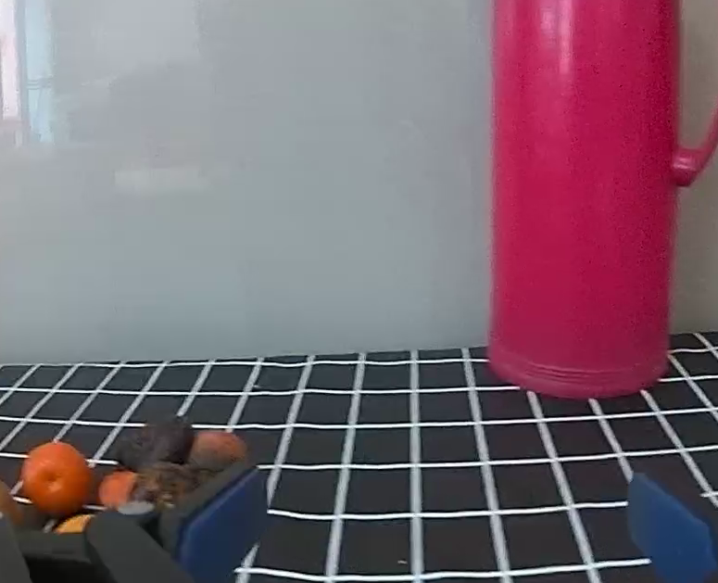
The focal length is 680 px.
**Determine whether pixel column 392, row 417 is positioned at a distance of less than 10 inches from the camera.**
no

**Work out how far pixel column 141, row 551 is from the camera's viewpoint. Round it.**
3 inches

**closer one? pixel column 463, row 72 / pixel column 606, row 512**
pixel column 606, row 512

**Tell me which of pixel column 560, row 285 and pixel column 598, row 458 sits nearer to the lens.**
pixel column 598, row 458

